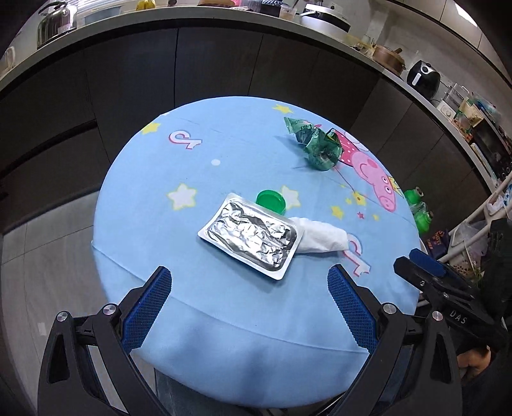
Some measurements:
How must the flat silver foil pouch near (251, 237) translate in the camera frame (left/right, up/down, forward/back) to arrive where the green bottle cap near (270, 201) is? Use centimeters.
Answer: right: 2.4, then up: 4.0, then forward: 4.5
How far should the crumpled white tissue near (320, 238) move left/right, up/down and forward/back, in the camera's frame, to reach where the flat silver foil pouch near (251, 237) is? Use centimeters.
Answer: left: 7.9, then up: 0.4, then back: 1.4
